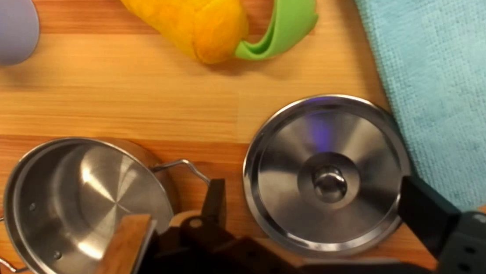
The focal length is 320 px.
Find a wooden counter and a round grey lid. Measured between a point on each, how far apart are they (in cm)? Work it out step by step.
Wooden counter: pixel (176, 100), depth ≈ 19.0 cm
Round grey lid: pixel (286, 197), depth ≈ 19.5 cm
Offset across the image ≈ 8.7 cm
Depth offset = 19.5 - 19.0 = 0.5 cm
Total distance = √(offset across the image² + depth offset²) = √(8.7² + 0.5²) = 8.7 cm
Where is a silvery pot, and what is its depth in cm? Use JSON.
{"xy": [89, 206], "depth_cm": 21.3}
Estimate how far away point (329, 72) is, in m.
0.176
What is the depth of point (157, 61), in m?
0.185
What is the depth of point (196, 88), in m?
0.187
